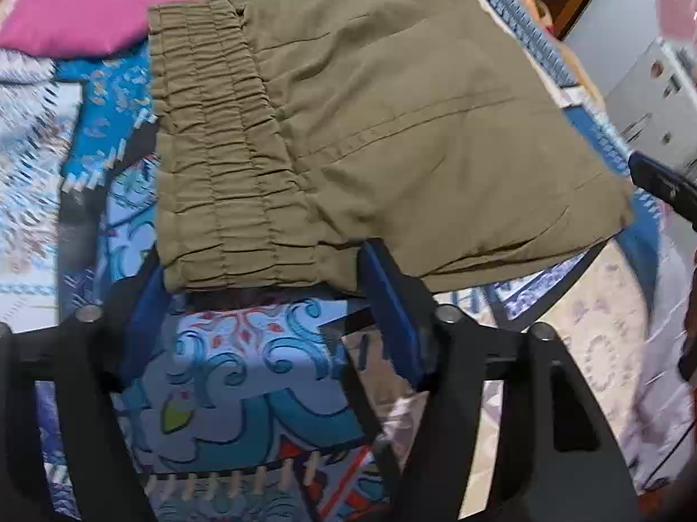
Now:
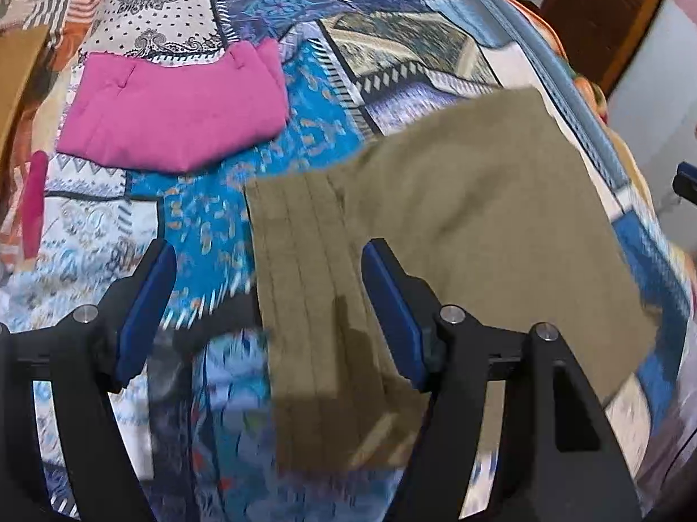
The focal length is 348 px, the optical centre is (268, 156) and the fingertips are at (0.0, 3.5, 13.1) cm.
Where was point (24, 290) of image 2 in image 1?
out of view
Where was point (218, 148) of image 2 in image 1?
[142, 28]
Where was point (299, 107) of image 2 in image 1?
out of view
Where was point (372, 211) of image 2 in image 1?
[272, 15]
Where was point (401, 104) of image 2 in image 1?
out of view
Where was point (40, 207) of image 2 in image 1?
out of view
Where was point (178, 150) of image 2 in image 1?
[104, 35]
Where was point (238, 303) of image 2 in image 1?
[141, 135]
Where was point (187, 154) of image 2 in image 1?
[112, 36]
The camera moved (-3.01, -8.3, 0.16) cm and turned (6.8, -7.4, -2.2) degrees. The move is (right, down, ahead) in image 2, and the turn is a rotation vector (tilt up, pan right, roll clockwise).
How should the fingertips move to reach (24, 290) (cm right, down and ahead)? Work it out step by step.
In image 1: out of view, so can't triangulate
Estimated depth ≈ 20.0 cm
Right of the camera ≈ -18.4 cm
Down from the camera ≈ 10.1 cm
Offset = (right, down, depth) - fingertips = (-18.4, 10.1, 20.0) - (0.0, 3.5, 13.1) = (-18.4, 6.6, 6.9) cm
Between the fingers? no
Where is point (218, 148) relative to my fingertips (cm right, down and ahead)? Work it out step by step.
In image 1: (142, 28)
Lens distortion: too large to triangulate
Estimated depth ≈ 32.8 cm
Right of the camera = (x - centre x) * depth / focal length = (218 - 268) * 32.8 / 348 = -4.7 cm
Down from the camera = (y - centre y) * depth / focal length = (148 - 156) * 32.8 / 348 = -0.8 cm
Offset = (right, down, depth) - fingertips = (-4.7, -0.8, 32.8) - (0.0, 3.5, 13.1) = (-4.7, -4.3, 19.7) cm
Between the fingers? no
